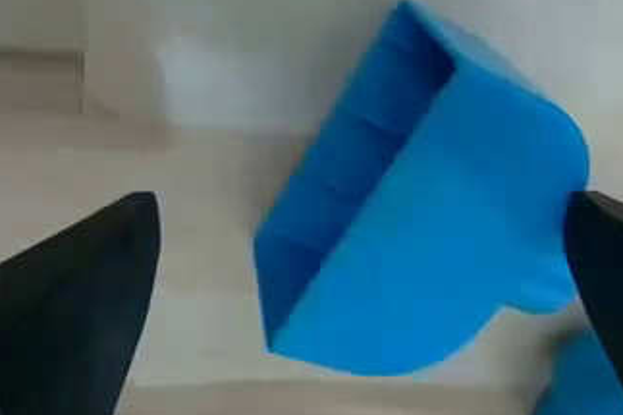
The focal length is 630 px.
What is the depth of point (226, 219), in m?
0.139
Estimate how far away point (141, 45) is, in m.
0.117
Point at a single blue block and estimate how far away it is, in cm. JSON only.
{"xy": [427, 192], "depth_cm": 10.4}
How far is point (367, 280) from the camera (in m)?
0.110
